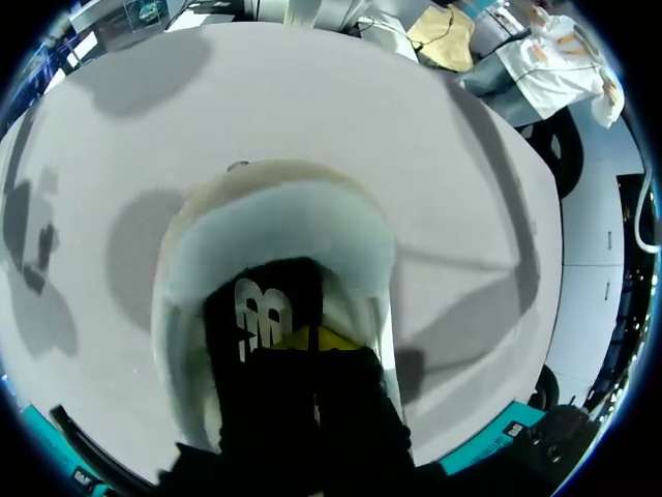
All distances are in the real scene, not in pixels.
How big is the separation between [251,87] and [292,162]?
0.275 ft

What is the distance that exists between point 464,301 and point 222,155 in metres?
0.261

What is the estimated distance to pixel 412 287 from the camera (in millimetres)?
173

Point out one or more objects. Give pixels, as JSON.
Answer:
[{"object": "black tongue", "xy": [260, 310]}]

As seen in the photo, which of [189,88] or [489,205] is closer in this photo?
[189,88]

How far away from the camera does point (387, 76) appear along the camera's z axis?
18.0 centimetres

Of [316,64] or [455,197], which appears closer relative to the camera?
[316,64]

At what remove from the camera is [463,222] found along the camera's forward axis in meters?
0.196

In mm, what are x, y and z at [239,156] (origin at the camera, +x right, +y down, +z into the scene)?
(-60, -65, 138)

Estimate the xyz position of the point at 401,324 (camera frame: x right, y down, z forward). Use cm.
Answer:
(6.6, 6.5, 17.0)

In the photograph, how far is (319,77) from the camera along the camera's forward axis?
15.8cm

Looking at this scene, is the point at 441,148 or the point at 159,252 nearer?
the point at 159,252

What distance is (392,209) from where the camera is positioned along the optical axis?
17.0 cm

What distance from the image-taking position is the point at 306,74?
154mm

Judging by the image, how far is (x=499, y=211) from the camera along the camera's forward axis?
8.74 inches

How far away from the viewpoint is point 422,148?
184 millimetres

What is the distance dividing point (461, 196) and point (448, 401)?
0.248 meters

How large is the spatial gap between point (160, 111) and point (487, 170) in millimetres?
371
